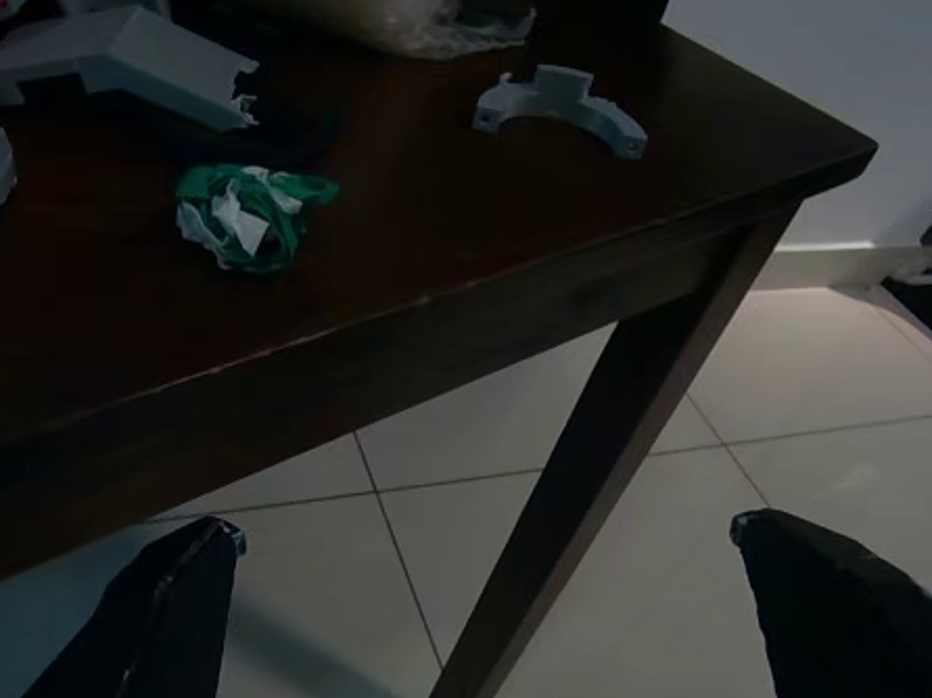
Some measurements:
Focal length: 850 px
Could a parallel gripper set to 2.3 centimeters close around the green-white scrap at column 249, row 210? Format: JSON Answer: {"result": false}
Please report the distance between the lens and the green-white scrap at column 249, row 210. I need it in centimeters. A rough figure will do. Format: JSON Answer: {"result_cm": 24}
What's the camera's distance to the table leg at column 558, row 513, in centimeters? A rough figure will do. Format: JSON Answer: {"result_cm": 59}
